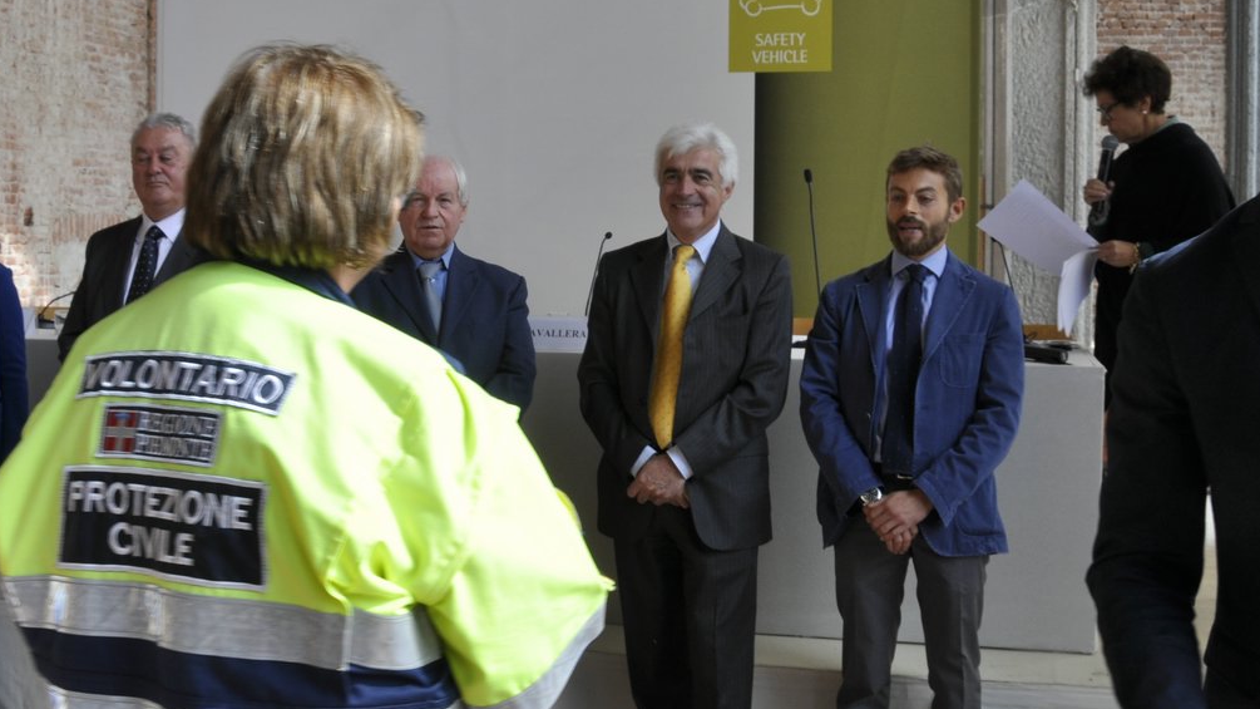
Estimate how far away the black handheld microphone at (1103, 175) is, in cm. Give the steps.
Opposite edges: (1110, 134), (1093, 228)
True size across the line of sight ≈ 35.9 cm
Apparent size = √((1110 - 1093)² + (228 - 134)²) = 96 px
Focal length ≈ 1380 px
Distance from the camera = focal length · true size / apparent size = 1380 · 35.9 / 96 = 516.1 cm
